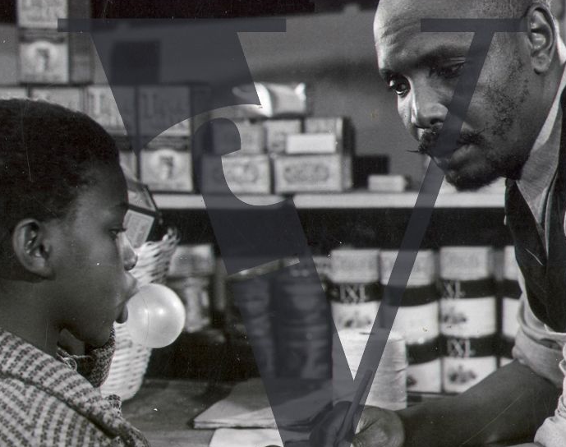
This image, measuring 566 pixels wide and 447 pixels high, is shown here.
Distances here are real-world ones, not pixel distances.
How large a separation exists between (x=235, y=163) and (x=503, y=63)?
886 millimetres

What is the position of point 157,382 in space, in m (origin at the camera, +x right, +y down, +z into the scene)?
(-0.24, 0.31, 1.73)

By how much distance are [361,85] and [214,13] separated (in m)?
0.39

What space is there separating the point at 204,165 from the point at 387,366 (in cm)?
76

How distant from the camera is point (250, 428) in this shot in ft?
4.60

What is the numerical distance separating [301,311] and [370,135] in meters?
0.51

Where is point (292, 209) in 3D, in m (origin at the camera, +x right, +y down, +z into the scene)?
(0.02, -0.03, 2.01)

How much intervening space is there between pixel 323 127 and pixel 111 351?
2.90 ft

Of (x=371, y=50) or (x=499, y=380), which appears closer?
(x=499, y=380)

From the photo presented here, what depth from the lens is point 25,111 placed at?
95 centimetres

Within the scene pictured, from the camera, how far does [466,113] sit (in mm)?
1148

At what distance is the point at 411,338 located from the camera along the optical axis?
183cm

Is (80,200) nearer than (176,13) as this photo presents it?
Yes

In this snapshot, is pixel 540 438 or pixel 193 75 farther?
pixel 193 75

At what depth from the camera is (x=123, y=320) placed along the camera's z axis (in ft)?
4.18

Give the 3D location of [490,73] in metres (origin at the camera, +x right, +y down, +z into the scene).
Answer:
(0.26, -0.19, 1.14)

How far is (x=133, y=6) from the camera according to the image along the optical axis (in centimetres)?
216

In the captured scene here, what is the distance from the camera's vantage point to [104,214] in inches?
37.3

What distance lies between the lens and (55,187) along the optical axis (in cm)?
92

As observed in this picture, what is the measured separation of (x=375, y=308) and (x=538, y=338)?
536mm

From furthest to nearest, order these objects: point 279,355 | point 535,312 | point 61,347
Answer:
1. point 279,355
2. point 535,312
3. point 61,347

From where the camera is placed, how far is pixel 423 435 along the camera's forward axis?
1269mm

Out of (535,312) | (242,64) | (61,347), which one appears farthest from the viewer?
(242,64)
